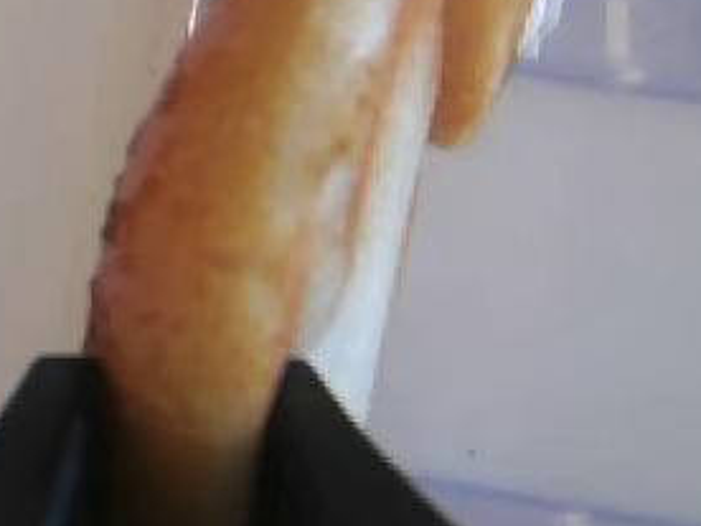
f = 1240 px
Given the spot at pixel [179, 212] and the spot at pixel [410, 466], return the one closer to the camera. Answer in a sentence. Of the spot at pixel [179, 212] and the spot at pixel [410, 466], the one in front from the camera's view is the spot at pixel [179, 212].
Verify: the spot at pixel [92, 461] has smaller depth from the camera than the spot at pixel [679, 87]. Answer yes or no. yes
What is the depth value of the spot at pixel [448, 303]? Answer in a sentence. The z-distance from the camera to the spot at pixel [448, 303] is 0.354 m.
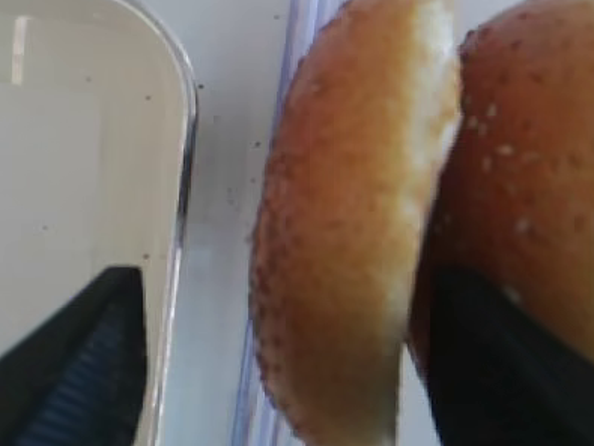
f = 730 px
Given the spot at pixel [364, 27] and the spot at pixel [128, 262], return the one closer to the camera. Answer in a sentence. Of the spot at pixel [364, 27] and the spot at pixel [128, 262], the one in front from the camera's view is the spot at pixel [364, 27].
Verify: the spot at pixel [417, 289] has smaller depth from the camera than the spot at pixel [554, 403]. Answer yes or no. no
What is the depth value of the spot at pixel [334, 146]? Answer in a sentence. The z-distance from the camera to the spot at pixel [334, 146] is 0.103 m.
